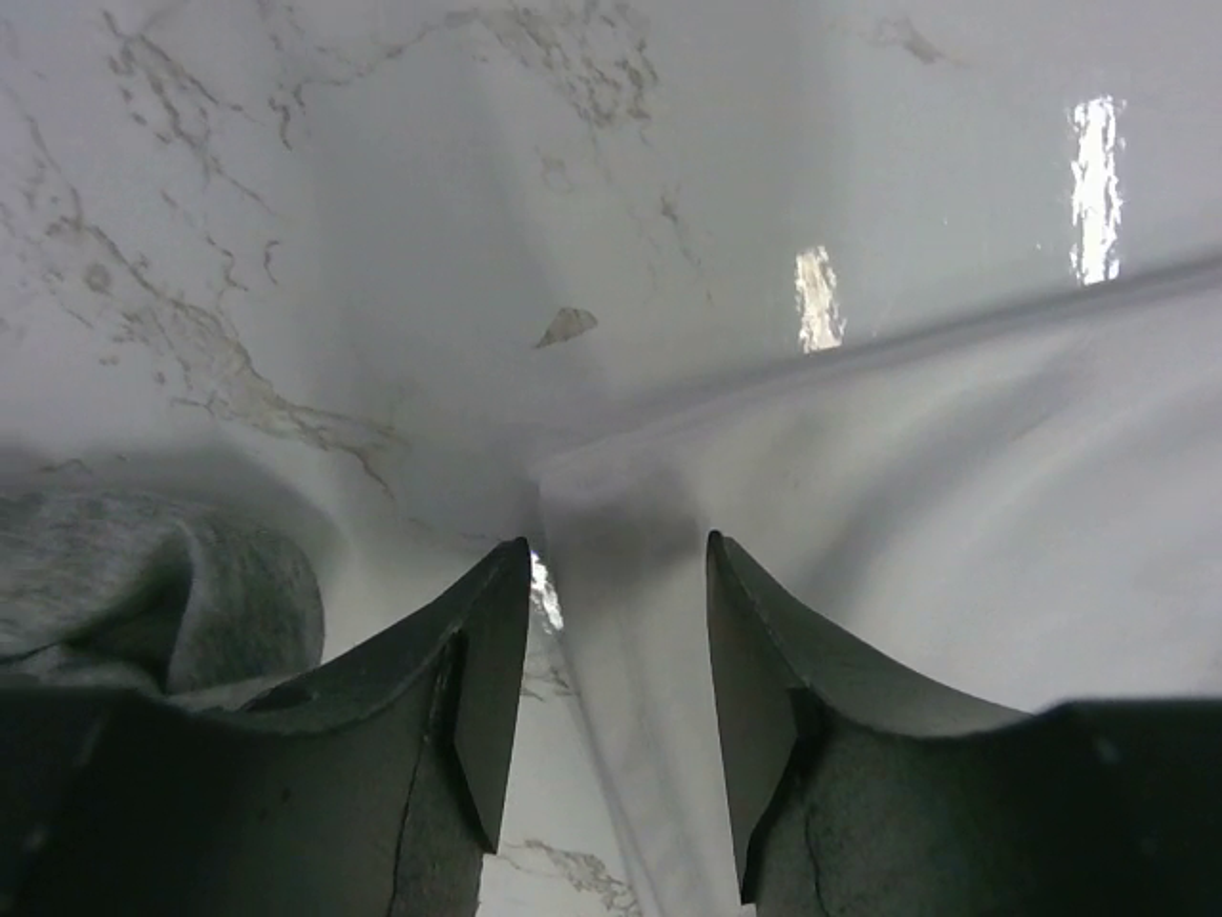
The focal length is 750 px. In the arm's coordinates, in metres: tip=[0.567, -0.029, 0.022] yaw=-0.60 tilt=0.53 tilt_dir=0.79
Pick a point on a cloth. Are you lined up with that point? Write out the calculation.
Cloth: pixel (146, 593)
Spot straight below the gripper: (611, 541)
Error right in the image ≈ -0.085 m
Error up in the image ≈ 0.001 m
Image right, in the arm's axes = (cos(yaw), sin(yaw)) = (cos(-0.60), sin(-0.60)) = (0.825, -0.565)
Image up, in the arm's axes = (-sin(yaw), cos(yaw)) = (0.565, 0.825)
Move = error right × image right + error up × image up = -0.085 × (0.825, -0.565) + 0.001 × (0.565, 0.825) = (-0.070, 0.049) m
New position = tip + move = (0.567, -0.029) + (-0.070, 0.049) = (0.497, 0.020) m
Distance to move = √((-0.070)² + 0.049²) = 0.085 m
Lined up (within 0.02 m)? 0.085 ≥ 0.02, so no
